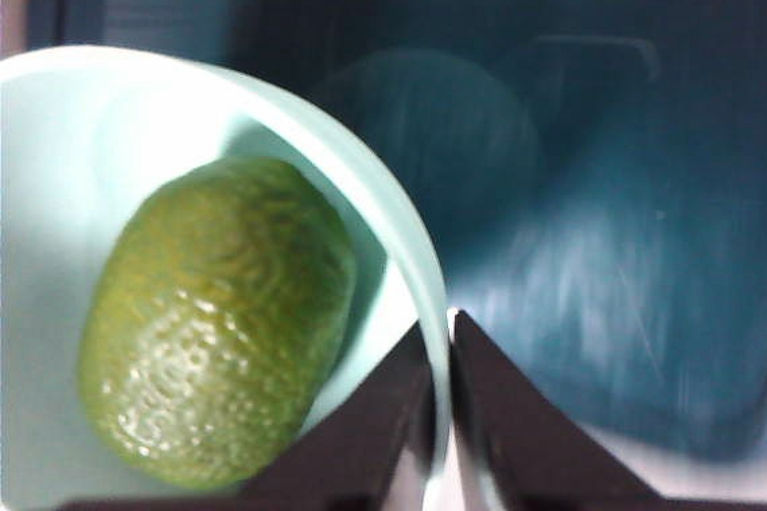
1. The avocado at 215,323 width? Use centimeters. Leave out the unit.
5.1
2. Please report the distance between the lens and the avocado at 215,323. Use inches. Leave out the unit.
4.5
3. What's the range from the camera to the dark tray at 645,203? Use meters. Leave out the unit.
0.175
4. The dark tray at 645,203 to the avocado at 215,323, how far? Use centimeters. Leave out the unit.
12.0
